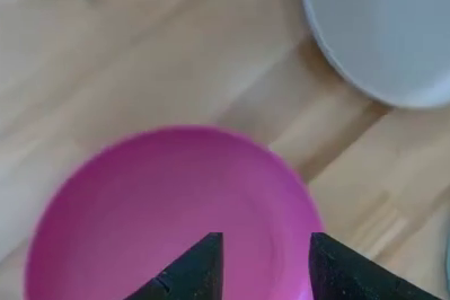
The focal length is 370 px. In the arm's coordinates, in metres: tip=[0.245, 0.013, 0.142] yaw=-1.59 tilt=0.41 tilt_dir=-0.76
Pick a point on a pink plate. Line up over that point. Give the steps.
Pink plate: at (186, 182)
Spot straight below the gripper: (193, 204)
Error right in the image ≈ -0.005 m
Error up in the image ≈ 0.016 m
Image right, in the arm's axes = (cos(yaw), sin(yaw)) = (cos(-1.59), sin(-1.59)) = (-0.019, -1.000)
Image up, in the arm's axes = (-sin(yaw), cos(yaw)) = (1.000, -0.019)
Move = error right × image right + error up × image up = -0.005 × (-0.019, -1.000) + 0.016 × (1.000, -0.019) = (0.016, 0.005) m
Goal = tip + move = (0.245, 0.013) + (0.016, 0.005) = (0.261, 0.018) m
Distance to move = √(0.016² + 0.005²) = 0.017 m
Lined up already (within 0.02 m)? 0.017 < 0.02, so yes
